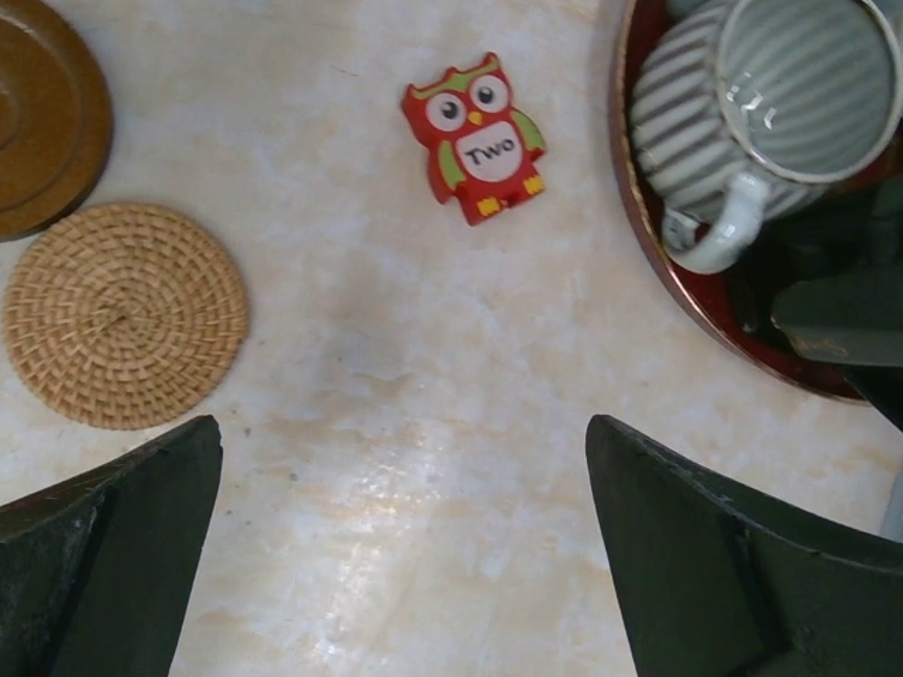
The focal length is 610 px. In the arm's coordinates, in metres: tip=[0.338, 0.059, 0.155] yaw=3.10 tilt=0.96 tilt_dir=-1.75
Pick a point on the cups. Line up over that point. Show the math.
Cups: pixel (780, 99)
Where the gripper would land: (351, 408)
Offset right in the image: about 0.213 m
Offset up in the image: about 0.156 m
Image right, in the arm's axes = (cos(yaw), sin(yaw)) = (cos(3.10), sin(3.10)) = (-0.999, 0.042)
Image up, in the arm's axes = (-sin(yaw), cos(yaw)) = (-0.042, -0.999)
Move = offset right * image right + offset up * image up = 0.213 * (-0.999, 0.042) + 0.156 * (-0.042, -0.999) = (-0.219, -0.147) m
Goal = tip + move = (0.338, 0.059) + (-0.219, -0.147) = (0.119, -0.088) m
Distance to move = sqrt((-0.219)^2 + (-0.147)^2) = 0.264 m
Lined up already (within 0.02 m)? 0.264 >= 0.02, so no
